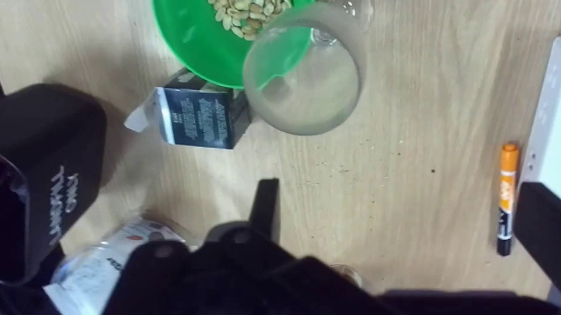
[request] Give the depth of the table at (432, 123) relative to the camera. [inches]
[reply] approximately 19.5 inches
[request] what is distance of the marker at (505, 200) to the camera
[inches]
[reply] approximately 19.8 inches
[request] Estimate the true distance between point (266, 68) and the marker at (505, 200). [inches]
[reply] approximately 14.6 inches
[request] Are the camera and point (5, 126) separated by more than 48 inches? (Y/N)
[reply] N
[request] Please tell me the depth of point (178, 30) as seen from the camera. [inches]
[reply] approximately 18.2 inches
